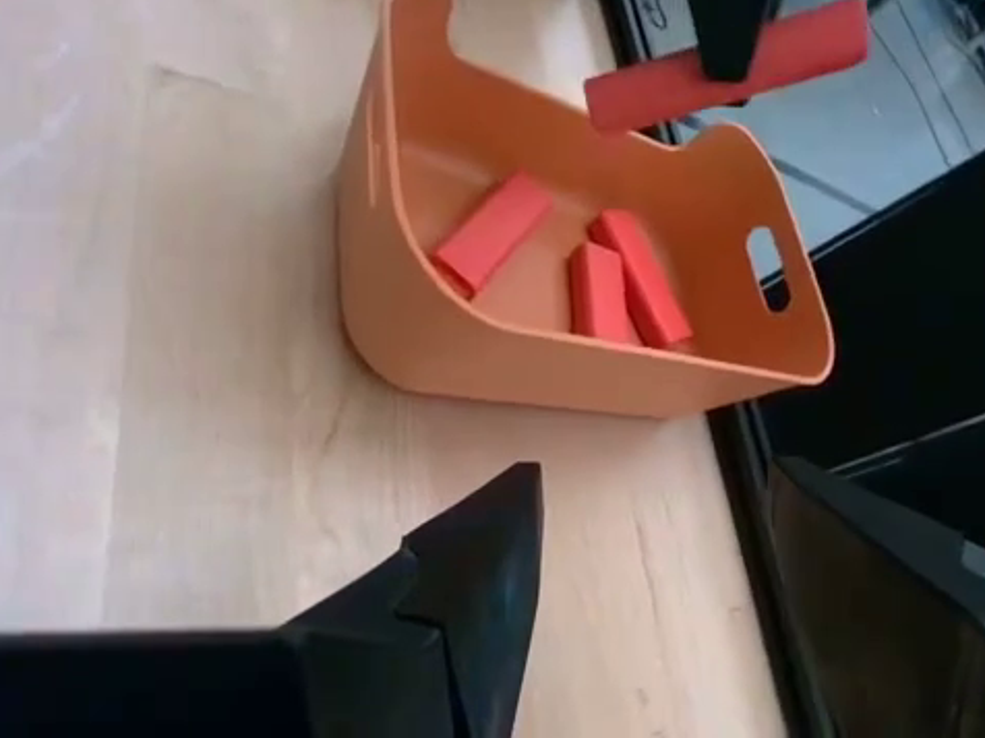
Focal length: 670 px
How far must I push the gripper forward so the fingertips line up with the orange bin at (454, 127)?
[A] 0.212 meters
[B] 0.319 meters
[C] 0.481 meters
A
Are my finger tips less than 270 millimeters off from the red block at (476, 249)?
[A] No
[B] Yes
B
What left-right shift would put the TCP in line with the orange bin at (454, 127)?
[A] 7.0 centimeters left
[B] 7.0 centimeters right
A
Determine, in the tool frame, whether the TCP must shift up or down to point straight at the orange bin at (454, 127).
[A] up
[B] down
A
